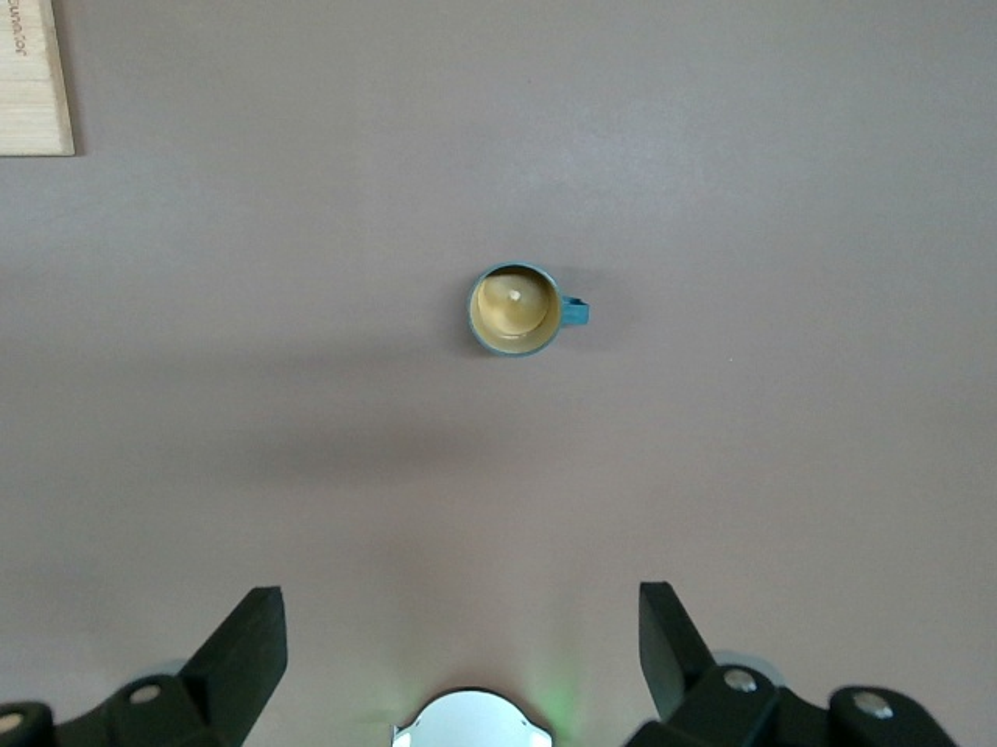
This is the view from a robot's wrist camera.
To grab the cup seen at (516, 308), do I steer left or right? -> Confirmed: right.
